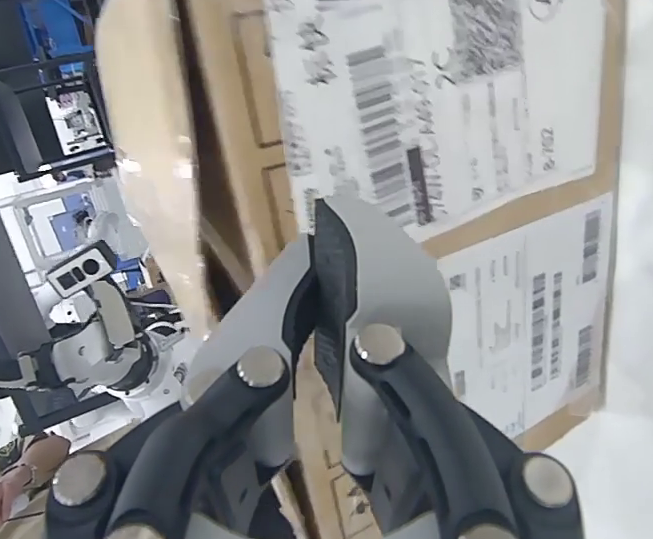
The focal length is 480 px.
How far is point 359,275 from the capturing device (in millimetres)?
93

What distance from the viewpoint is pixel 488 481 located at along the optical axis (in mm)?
68

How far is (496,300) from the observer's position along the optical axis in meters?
0.181

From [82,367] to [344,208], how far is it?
0.443m

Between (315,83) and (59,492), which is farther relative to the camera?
(315,83)

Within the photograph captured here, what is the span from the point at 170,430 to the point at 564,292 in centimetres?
17.3

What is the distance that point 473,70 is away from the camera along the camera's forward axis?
141 mm

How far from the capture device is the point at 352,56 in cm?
12.2

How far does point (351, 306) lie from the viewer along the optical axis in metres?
0.094

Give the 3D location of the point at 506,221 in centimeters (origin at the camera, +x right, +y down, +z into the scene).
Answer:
(6.3, -1.5, 17.0)

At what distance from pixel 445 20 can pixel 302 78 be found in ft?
0.159

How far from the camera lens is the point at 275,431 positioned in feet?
0.284

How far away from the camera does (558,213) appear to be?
0.182 m

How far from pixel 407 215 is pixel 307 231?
1.33 inches

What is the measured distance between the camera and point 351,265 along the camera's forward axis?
96 mm

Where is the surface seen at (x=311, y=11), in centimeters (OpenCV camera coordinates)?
(-0.4, -6.2, 11.3)

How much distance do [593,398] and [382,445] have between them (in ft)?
0.653

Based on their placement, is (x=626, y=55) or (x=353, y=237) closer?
(x=353, y=237)

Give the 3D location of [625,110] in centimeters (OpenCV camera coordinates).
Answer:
(11.9, -6.1, 18.2)

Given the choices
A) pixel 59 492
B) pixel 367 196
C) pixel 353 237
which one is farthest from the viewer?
pixel 367 196

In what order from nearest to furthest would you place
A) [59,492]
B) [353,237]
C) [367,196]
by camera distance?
[59,492], [353,237], [367,196]

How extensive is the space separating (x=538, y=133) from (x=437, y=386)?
11.9 centimetres

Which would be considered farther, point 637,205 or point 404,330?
point 637,205
